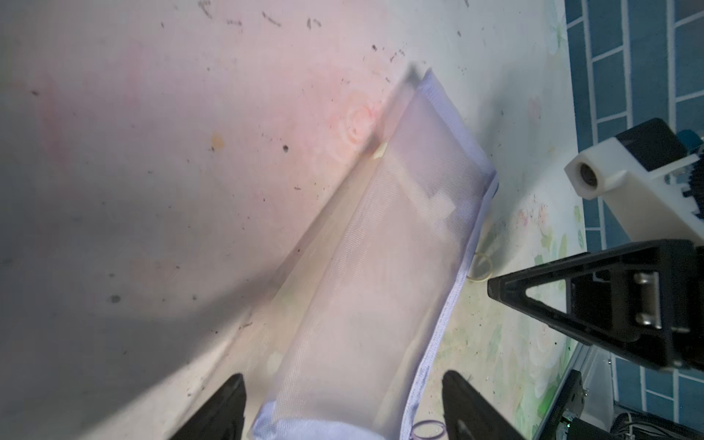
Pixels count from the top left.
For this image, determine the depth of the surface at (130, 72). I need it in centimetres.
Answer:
around 9.3 cm
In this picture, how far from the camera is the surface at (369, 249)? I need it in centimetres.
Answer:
around 15.9 cm
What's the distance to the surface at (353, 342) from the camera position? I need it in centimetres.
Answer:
around 15.4 cm
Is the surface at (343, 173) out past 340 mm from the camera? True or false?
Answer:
false
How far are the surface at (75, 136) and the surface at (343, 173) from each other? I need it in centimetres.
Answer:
around 11.1 cm
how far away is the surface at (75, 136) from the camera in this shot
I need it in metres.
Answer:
around 0.086 m
